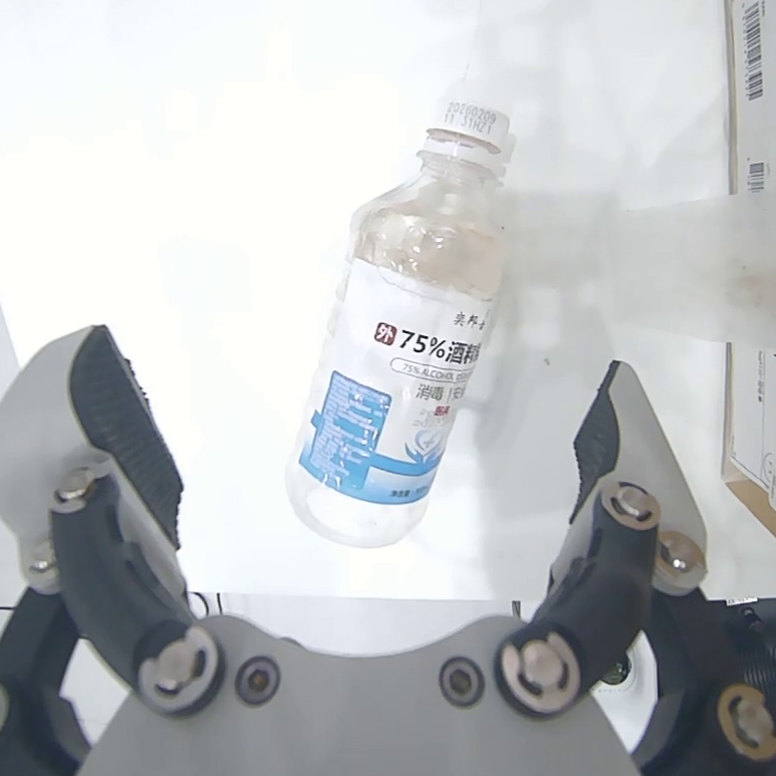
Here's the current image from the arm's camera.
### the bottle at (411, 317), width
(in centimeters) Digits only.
5.8

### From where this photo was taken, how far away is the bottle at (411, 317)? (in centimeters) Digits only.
16.9

